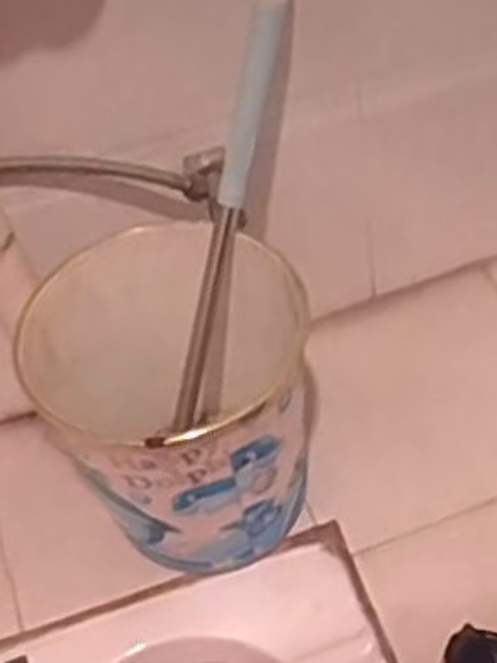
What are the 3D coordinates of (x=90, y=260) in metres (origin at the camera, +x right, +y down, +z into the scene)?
(-0.144, -0.064, 0.959)

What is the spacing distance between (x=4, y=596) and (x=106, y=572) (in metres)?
0.10

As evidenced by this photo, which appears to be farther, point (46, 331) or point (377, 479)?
point (377, 479)

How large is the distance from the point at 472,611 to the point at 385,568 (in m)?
0.10

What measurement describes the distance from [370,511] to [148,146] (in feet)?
1.40

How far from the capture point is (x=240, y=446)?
32.85 inches

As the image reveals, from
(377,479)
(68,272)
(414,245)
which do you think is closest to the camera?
(68,272)

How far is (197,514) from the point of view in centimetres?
89.4

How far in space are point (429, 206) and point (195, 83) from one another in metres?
0.36

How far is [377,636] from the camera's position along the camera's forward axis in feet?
3.13

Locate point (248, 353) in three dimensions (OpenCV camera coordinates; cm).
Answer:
(0.1, 2.3, 103.9)

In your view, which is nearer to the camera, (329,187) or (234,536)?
(234,536)

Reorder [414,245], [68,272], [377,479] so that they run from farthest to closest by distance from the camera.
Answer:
[414,245], [377,479], [68,272]

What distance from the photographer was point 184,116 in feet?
3.23

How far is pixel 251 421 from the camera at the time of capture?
2.735 feet

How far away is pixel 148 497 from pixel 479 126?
0.57m

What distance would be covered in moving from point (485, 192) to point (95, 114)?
19.02 inches

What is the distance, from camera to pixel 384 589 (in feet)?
3.23

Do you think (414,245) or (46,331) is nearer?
(46,331)

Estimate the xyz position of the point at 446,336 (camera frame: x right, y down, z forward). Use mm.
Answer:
(234, 6, 1191)

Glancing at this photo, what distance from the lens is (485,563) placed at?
3.208 ft

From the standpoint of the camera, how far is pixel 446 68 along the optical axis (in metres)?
1.07

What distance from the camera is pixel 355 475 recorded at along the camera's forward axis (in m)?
1.08
